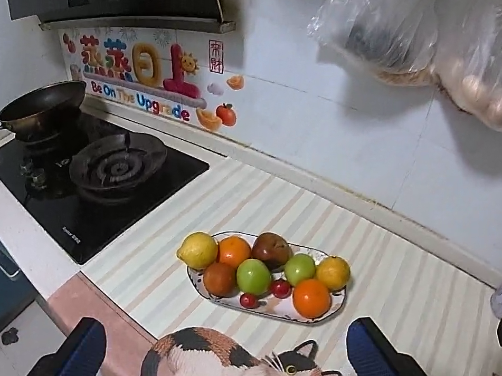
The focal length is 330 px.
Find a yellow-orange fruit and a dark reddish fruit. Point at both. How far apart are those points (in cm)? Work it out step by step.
Yellow-orange fruit: at (333, 272), depth ≈ 50.0 cm
Dark reddish fruit: at (271, 247), depth ≈ 54.0 cm
Difference in the image plane ≈ 10.5 cm
Depth difference = 54.0 − 50.0 = 4.0 cm
Straight-line distance = √(difference in the image plane² + depth difference²) = √(10.5² + 4.0²) = 11.2 cm
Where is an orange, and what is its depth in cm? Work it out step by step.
Location: (311, 297)
Edges: (296, 310), (327, 287)
Apparent size = √((327 − 296)² + (310 − 287)²) = 39 px
Actual size ≈ 6.1 cm
Distance = focal length × actual size / apparent size = 330 × 6.1 / 39 = 51.6 cm
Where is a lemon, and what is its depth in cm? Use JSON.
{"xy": [197, 250], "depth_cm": 51.8}
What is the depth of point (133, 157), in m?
0.79
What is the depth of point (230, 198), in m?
0.72
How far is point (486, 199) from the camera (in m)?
0.46
